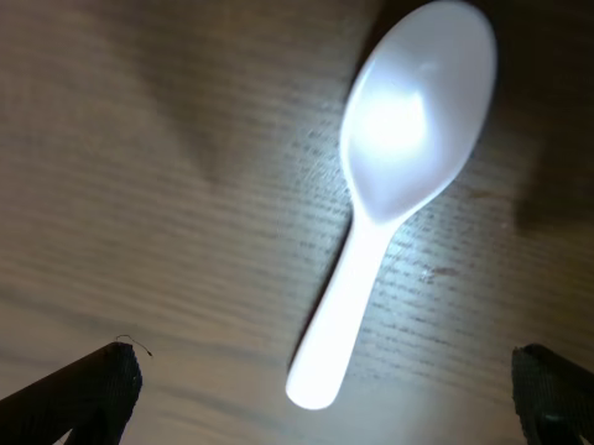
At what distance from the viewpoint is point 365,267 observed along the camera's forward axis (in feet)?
0.430

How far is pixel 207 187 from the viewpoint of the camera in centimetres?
13.1

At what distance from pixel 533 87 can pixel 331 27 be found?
52 mm

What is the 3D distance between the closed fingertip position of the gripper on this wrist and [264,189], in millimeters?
57

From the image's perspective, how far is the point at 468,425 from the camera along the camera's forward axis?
0.172m

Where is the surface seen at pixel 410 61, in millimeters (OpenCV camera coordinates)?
(27, -38, 93)

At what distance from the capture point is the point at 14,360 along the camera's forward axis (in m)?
0.216

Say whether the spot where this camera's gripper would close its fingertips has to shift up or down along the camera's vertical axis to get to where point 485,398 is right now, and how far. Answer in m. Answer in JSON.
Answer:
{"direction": "down", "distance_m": 0.039}

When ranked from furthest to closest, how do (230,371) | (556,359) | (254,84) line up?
1. (230,371)
2. (254,84)
3. (556,359)

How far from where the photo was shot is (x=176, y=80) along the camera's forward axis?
0.114 metres

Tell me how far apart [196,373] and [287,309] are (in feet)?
0.222

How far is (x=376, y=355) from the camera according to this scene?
0.521 ft

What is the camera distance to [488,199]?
0.113m

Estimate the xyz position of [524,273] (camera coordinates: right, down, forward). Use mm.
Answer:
(73, 16, 124)

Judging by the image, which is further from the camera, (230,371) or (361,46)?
(230,371)

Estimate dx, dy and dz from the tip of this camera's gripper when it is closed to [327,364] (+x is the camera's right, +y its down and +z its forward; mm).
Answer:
(8, 24, 69)

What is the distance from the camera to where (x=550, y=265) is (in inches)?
4.76

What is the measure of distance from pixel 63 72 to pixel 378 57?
0.299ft

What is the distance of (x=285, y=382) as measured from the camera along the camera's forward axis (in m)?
0.181

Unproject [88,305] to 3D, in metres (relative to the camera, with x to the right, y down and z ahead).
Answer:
(-0.090, 0.036, 0.178)

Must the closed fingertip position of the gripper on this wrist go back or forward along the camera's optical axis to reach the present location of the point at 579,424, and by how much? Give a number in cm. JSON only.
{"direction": "back", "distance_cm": 2.6}

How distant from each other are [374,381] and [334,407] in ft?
0.093

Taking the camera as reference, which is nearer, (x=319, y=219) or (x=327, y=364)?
(x=319, y=219)

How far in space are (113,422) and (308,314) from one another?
0.261 feet

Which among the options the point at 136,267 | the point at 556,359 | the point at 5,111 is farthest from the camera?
the point at 136,267
